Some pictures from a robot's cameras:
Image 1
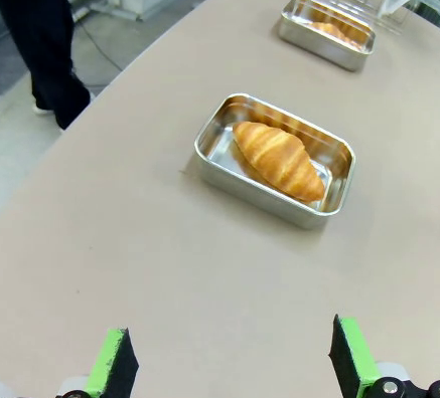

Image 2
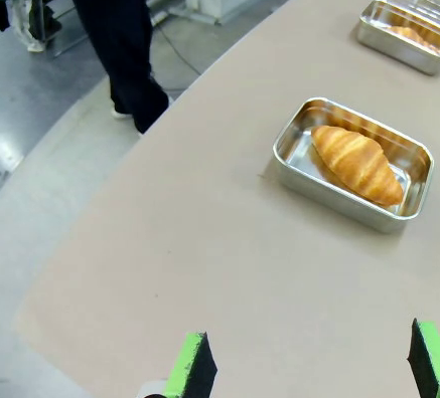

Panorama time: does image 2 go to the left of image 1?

Yes.

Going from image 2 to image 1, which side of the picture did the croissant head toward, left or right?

Left.

